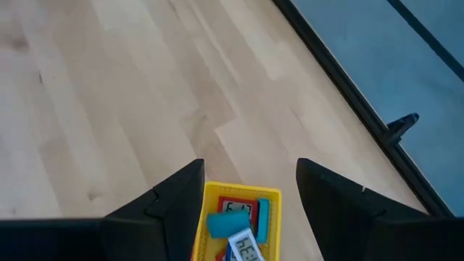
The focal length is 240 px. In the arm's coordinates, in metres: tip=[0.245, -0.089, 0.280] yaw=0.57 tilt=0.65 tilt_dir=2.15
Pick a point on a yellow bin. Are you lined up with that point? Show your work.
Yellow bin: at (239, 191)
Where the gripper would land if lowered vertically: (239, 190)
Error right in the picture ≈ 0.001 m
Error up in the picture ≈ -0.001 m
Picture right, in the arm's axes = (cos(yaw), sin(yaw)) = (cos(0.57), sin(0.57)) = (0.842, 0.540)
Picture up, in the arm's axes = (-sin(yaw), cos(yaw)) = (-0.540, 0.842)
Move = error right × picture right + error up × picture up = 0.001 × (0.842, 0.540) + (-0.001) × (-0.540, 0.842) = (0.001, 0.000) m
Target = tip + move = (0.245, -0.089) + (0.001, 0.000) = (0.246, -0.089) m
Length of the move = √(0.001² + 0.000²) = 0.001 m
Lined up (within 0.02 m)? 0.001 < 0.02, so yes
